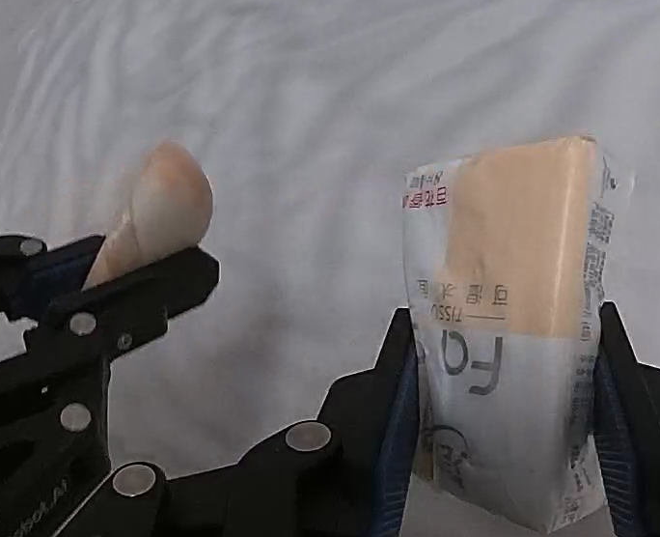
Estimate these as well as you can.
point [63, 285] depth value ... 17.0 cm.
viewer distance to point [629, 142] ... 21.1 cm.
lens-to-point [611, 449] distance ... 8.3 cm.
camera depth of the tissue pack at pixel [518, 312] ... 9.4 cm.
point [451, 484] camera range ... 10.9 cm.
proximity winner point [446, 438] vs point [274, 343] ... Point [446, 438].
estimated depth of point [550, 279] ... 9.1 cm.
